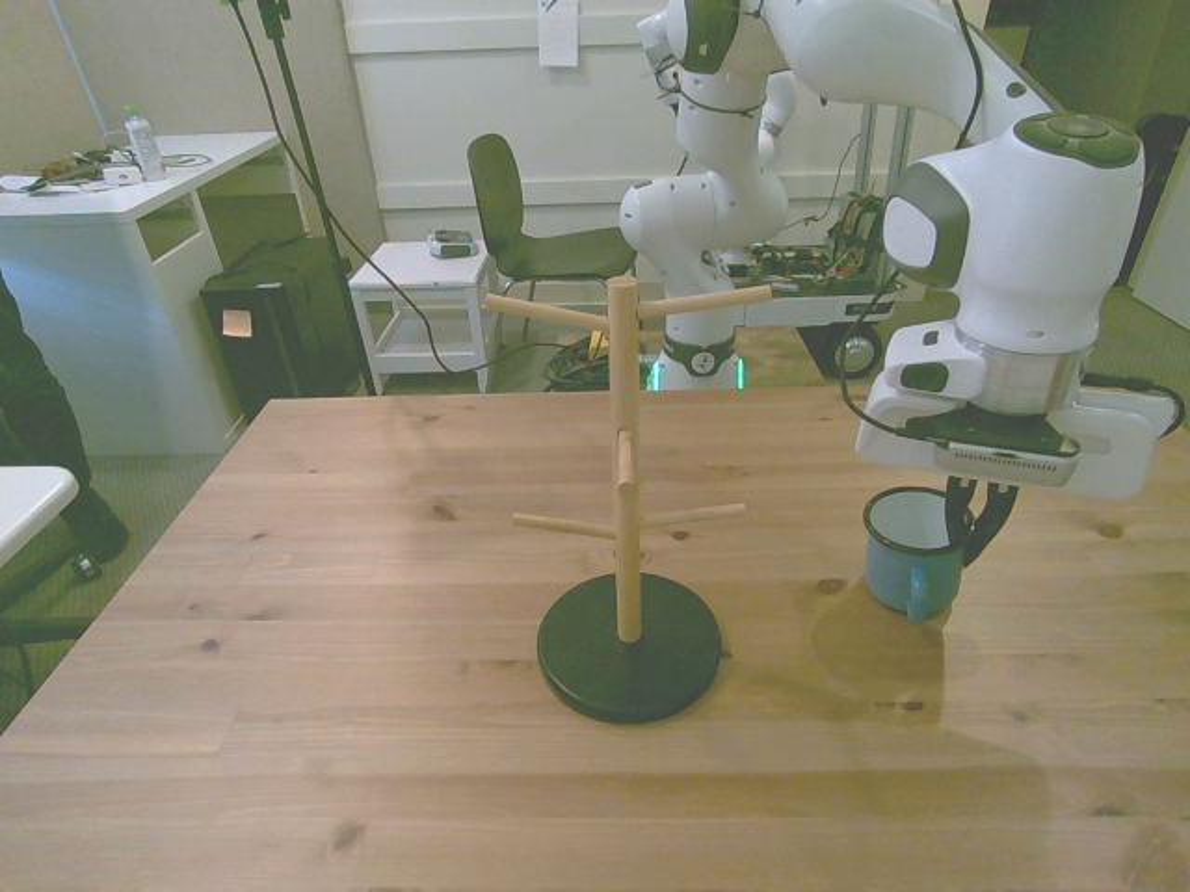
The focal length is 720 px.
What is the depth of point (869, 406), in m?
0.553
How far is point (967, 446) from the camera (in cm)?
54.5
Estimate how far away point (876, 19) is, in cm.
58.9
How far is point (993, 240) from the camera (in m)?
0.454
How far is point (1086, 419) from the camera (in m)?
0.499
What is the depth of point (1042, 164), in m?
0.419
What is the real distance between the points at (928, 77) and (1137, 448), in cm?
34.8
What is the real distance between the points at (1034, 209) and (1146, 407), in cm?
17.4
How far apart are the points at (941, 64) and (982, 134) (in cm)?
6.8
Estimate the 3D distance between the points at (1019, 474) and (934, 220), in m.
0.202
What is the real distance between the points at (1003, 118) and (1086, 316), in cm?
22.0
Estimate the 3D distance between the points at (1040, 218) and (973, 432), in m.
0.169
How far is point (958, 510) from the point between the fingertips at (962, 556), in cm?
5.9
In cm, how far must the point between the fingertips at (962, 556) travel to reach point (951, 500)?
6.8
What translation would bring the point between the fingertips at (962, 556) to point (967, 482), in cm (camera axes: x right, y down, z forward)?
-2.2, -6.6, -5.1
